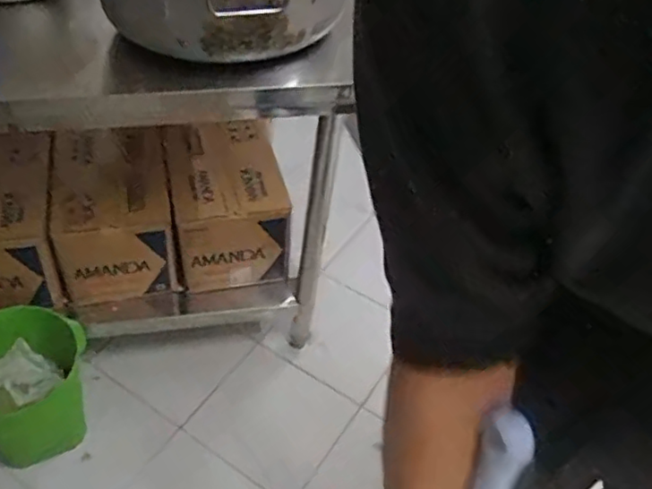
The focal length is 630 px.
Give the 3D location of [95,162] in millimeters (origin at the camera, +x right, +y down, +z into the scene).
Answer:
(-529, -189, 1401)

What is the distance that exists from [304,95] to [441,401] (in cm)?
71.6

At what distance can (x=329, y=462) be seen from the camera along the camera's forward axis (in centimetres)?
140.4

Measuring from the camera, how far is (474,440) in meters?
0.456

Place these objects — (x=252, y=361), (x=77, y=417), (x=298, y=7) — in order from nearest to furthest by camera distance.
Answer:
(x=298, y=7) < (x=77, y=417) < (x=252, y=361)

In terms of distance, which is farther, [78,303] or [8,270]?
[78,303]

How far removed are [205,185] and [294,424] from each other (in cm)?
59.2

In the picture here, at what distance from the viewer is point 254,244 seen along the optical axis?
55.55 inches

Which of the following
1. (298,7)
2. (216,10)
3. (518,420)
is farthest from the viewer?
(298,7)

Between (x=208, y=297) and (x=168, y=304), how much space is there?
9.4 cm

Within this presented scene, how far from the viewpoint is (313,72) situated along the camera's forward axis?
3.458 ft

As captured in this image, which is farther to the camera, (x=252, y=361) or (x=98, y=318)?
(x=252, y=361)

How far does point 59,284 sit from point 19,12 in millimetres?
573

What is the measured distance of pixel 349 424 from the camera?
1469mm

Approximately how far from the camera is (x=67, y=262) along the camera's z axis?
1352 millimetres

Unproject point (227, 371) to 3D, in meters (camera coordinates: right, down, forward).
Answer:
(-0.243, 0.313, 1.541)

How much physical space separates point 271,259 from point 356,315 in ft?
1.070

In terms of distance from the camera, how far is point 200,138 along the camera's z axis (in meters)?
1.474

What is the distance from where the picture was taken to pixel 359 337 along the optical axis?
162.5 centimetres

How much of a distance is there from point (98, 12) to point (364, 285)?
36.76 inches

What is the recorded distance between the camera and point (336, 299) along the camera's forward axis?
5.538 ft

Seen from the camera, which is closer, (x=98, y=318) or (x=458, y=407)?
(x=458, y=407)

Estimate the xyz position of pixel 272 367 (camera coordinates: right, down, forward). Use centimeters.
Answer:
(-13.4, 30.6, 156.4)
